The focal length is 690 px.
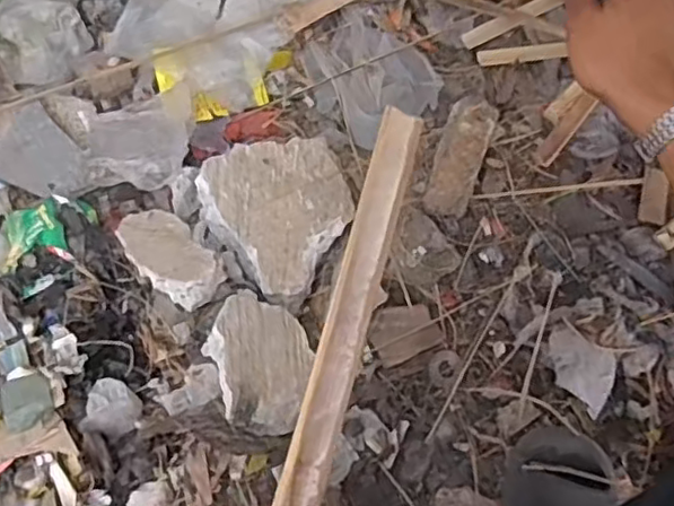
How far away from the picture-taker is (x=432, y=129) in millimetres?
951

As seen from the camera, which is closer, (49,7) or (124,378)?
(124,378)

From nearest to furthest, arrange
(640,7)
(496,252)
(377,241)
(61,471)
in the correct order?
(377,241)
(640,7)
(61,471)
(496,252)

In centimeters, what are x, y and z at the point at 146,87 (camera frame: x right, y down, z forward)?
(-27.4, -23.8, 98.4)

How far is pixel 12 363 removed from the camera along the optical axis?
0.853 m

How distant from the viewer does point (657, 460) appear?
790 millimetres

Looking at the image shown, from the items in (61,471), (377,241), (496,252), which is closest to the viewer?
(377,241)

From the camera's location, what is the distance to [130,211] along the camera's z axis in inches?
37.13

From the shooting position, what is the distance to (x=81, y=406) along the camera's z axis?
82.1cm

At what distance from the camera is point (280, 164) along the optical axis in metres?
0.911

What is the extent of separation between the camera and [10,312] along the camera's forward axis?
0.884 meters

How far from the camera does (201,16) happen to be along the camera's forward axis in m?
1.001

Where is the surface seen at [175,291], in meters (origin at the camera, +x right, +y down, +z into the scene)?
(-0.197, 0.047, 0.835)

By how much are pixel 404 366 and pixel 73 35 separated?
0.675m

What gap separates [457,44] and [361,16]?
0.485ft

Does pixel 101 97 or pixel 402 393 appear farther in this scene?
pixel 101 97

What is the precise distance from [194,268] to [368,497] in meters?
0.337

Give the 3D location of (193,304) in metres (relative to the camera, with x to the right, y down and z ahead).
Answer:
(-0.176, 0.063, 0.842)

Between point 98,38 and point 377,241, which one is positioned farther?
point 98,38

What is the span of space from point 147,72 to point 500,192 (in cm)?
52.7

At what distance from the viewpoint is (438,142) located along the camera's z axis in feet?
2.983

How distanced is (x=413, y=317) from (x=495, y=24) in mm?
462

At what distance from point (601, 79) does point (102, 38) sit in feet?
2.654
